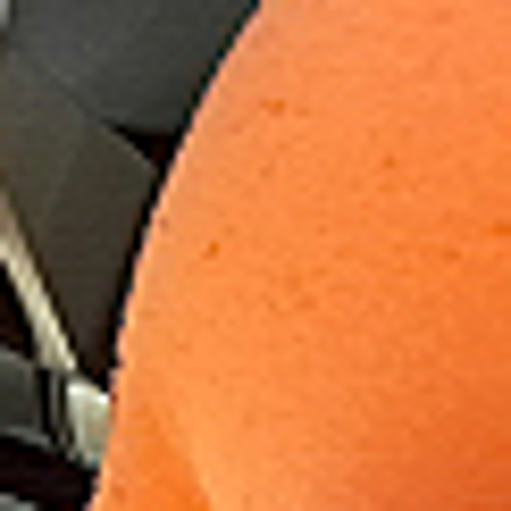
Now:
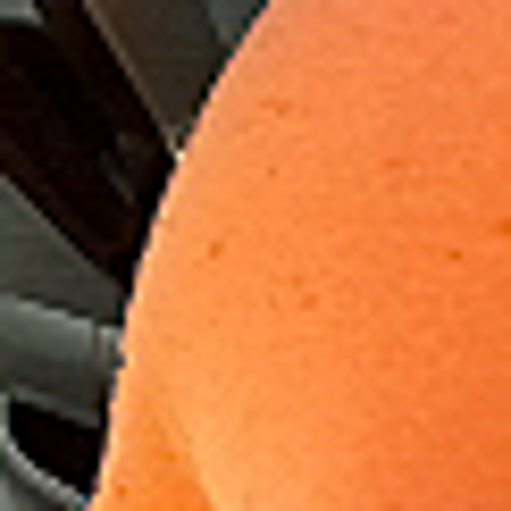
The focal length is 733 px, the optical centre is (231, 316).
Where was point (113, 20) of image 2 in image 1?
out of view
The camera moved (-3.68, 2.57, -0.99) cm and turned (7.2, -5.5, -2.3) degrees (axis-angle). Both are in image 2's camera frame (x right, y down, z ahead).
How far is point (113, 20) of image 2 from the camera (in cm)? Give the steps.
Same point in image 1: out of view, so can't triangulate
Depth ~ 17.5 cm
